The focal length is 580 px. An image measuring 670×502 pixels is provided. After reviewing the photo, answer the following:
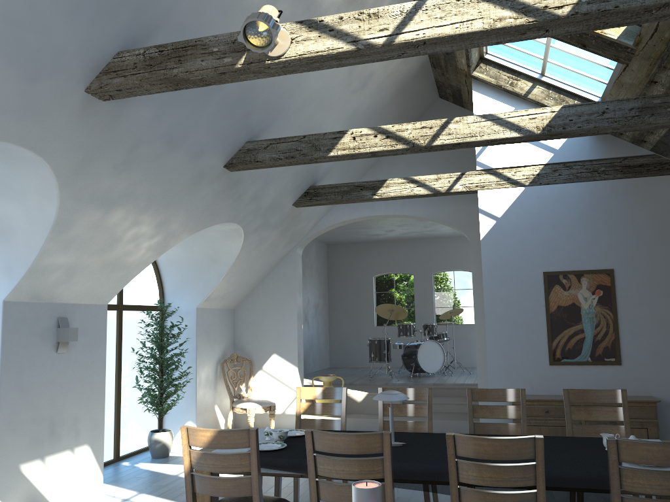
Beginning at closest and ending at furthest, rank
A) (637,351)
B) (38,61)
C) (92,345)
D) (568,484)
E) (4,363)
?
(568,484)
(38,61)
(4,363)
(92,345)
(637,351)

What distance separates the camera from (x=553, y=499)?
312cm

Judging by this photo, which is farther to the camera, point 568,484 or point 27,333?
point 27,333

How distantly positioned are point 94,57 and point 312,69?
1373 mm

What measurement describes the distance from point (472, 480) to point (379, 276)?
35.8 ft

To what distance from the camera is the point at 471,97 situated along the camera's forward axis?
7.73m

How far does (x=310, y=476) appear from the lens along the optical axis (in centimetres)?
310

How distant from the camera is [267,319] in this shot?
8.79m

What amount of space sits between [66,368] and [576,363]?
5.26m

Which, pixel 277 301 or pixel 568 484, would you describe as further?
pixel 277 301

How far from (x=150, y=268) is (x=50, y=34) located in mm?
4773

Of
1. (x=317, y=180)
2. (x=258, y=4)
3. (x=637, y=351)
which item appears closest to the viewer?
(x=258, y=4)

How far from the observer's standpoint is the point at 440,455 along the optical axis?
3559 millimetres

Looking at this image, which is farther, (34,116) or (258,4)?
(258,4)

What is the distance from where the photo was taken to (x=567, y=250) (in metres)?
6.56

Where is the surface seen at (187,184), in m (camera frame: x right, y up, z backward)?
(-1.38, 0.62, -5.43)

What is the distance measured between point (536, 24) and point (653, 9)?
0.56 m

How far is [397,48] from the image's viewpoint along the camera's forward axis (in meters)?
3.26

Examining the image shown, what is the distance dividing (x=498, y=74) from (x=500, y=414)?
4103 millimetres

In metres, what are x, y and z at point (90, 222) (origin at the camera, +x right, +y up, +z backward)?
(-2.03, 0.24, -4.82)

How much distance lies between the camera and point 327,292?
1391 centimetres

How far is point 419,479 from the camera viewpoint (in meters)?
3.32

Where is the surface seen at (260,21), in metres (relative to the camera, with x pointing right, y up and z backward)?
(-0.39, 1.22, -3.07)
